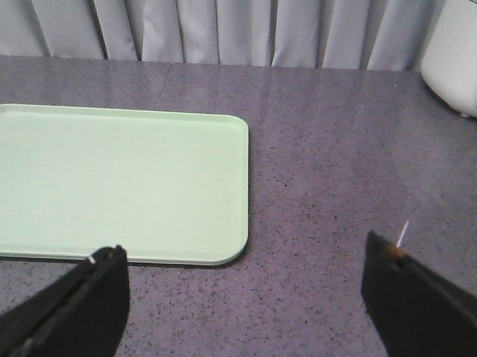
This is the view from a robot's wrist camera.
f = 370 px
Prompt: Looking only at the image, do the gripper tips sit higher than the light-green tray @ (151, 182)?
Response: No.

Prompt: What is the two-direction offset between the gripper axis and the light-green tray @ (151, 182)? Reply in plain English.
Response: It's 0.103 meters left and 0.091 meters down in the gripper's frame.

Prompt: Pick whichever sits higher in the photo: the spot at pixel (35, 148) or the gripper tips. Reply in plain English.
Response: In the photo, the spot at pixel (35, 148) appears higher than the gripper tips.

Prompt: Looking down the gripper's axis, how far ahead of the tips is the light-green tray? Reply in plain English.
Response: Something like 0.293 meters.

